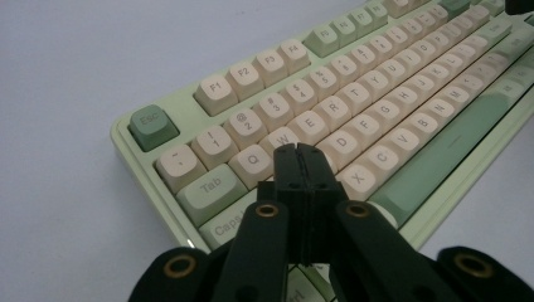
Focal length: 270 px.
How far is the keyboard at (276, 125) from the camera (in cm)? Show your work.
Physical span ≈ 23.8 cm
Edges: (111, 129), (524, 121)
Span in pixels = sqrt((524 - 111)^2 + (129 - 121)^2) = 413 px
Distance = focal length * physical span / span in pixels = 270 * 23.8 / 413 = 15.6 cm
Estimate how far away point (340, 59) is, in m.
0.169
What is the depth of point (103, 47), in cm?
21.9
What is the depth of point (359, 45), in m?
0.179
